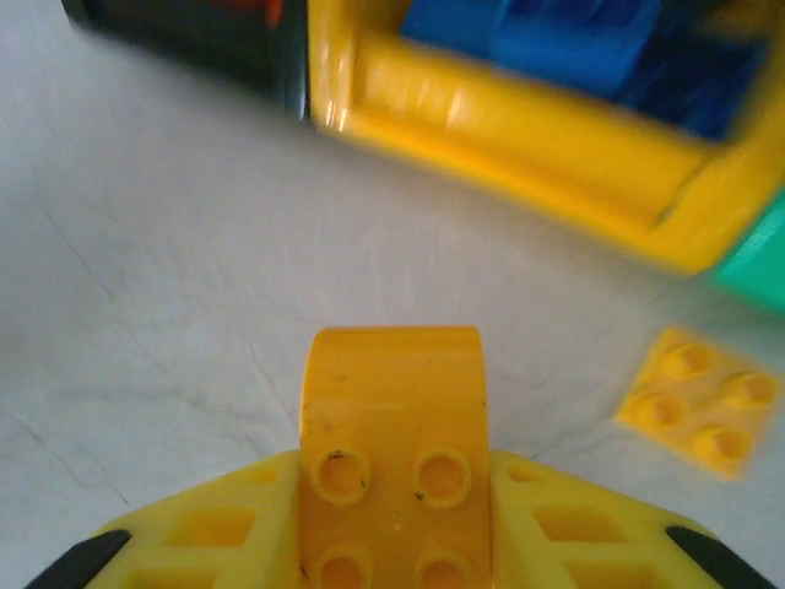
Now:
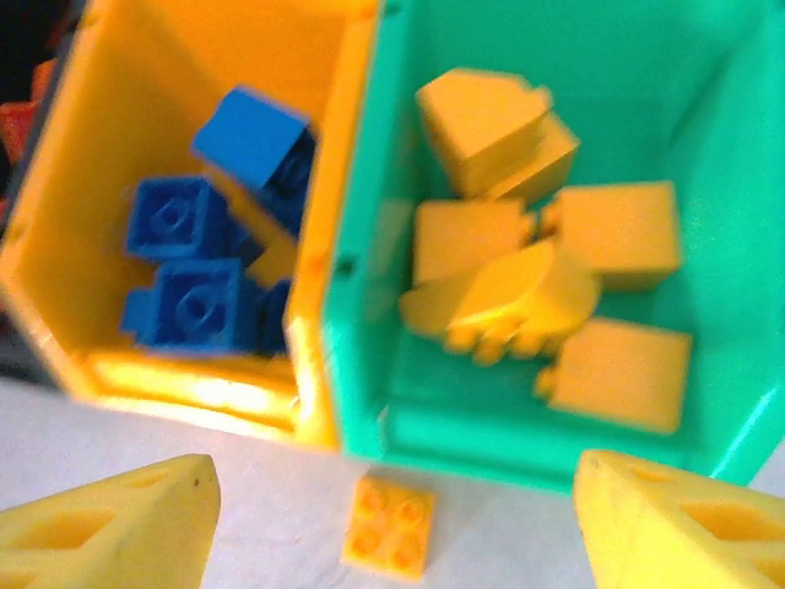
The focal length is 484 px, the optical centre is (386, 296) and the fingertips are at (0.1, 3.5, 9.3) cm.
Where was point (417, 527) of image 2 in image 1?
[761, 410]
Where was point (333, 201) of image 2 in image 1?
out of view
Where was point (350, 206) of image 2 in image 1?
out of view
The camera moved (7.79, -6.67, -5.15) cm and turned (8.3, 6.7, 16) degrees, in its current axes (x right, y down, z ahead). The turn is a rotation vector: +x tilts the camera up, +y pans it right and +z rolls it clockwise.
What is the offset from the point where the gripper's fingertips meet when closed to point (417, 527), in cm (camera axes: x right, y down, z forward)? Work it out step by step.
In image 1: (761, 410)
Lens distortion: small
Corrected for the turn = (761, 410) rotated by (-8.3, -6.7, -16) degrees = (712, 377)
Disparity in x = 712 - 417 = 295 px
Pixels from centre = 712 - 386 = 326 px
Depth = (focal length * move right - pixels from centre * move ahead) / disparity = (484 * 7.79 - 326 * (-5.15)) / 295 = (3770.36 - (-1678.9)) / 295 = 5449.26 / 295 = 18.5 cm
Right of the camera = (x - centre x) * depth / focal length = (417 - 386) * 18.5 / 484 = 1.2 cm
Down from the camera = (y - centre y) * depth / focal length = (527 - 296) * 18.5 / 484 = 8.8 cm
From the fingertips = (right, down, depth) - fingertips = (1.2, 8.8, 18.5) - (0.1, 3.5, 9.3) = (1.1, 5.3, 9.2) cm
Between the fingers? no
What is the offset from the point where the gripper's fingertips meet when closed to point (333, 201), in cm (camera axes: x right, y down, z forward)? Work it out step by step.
In image 1: out of view, so can't triangulate
Depth by eye: about 14.6 cm
Right of the camera = (x - centre x) * depth / focal length = (333 - 386) * 14.6 / 484 = -1.6 cm
Down from the camera = (y - centre y) * depth / focal length = (201 - 296) * 14.6 / 484 = -2.9 cm
From the fingertips = (right, down, depth) - fingertips = (-1.6, -2.9, 14.6) - (0.1, 3.5, 9.3) = (-1.7, -6.4, 5.3) cm
Between the fingers? no
